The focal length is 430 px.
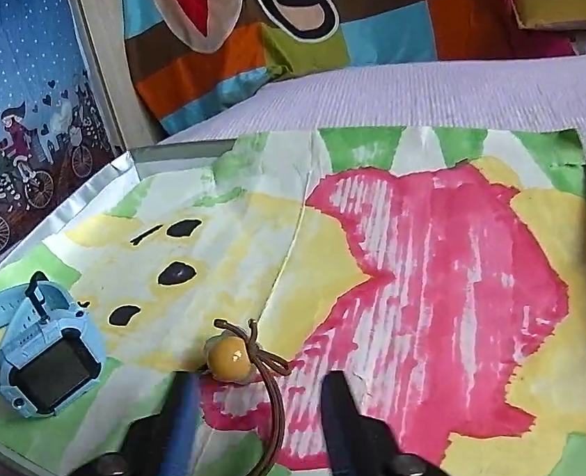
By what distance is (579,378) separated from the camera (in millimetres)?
143

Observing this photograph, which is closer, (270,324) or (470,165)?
(270,324)

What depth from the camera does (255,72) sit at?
46.90 inches

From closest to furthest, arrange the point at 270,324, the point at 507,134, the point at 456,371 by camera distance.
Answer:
the point at 456,371 → the point at 270,324 → the point at 507,134

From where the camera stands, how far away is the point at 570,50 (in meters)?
0.828

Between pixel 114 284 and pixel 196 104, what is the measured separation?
1.153 meters

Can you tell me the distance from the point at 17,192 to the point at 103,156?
14.36 inches

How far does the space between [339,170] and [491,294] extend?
127mm

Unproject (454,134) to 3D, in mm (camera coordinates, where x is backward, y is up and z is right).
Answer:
(-257, 67, 104)

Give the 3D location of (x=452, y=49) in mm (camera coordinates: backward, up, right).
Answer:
(-1151, 579, 493)

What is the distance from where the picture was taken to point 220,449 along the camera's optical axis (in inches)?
5.77

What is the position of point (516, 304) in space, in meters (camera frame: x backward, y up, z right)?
(-0.183, -0.029, 0.108)

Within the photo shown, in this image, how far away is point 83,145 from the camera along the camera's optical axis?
3.474ft

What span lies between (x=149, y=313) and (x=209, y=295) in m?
0.033

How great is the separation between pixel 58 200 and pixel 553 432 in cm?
110.2

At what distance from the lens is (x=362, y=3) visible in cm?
122.5

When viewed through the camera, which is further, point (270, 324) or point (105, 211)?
point (105, 211)

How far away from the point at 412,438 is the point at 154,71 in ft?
4.565

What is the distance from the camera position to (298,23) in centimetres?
123.0

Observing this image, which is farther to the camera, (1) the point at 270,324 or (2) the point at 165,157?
(2) the point at 165,157

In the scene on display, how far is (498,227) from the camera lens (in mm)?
220

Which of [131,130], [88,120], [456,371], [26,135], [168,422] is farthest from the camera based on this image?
[131,130]

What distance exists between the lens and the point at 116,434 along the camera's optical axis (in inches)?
6.05
